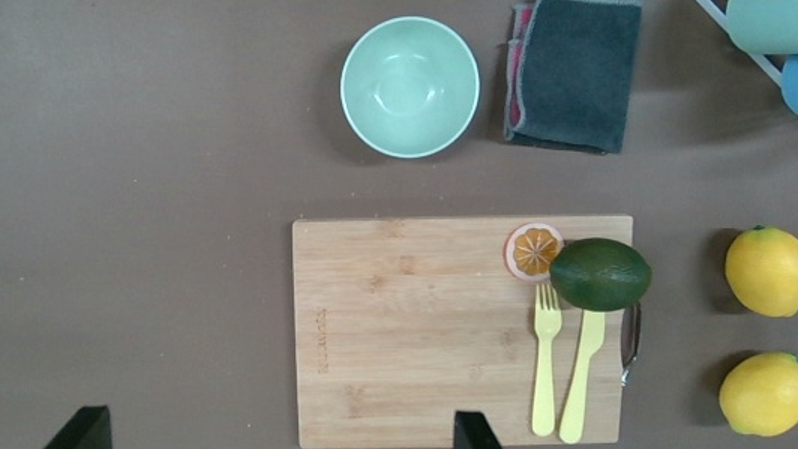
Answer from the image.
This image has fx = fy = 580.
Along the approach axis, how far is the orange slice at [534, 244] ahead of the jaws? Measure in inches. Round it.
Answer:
15 inches
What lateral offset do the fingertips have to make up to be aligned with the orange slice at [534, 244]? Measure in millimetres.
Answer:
right: 215 millimetres
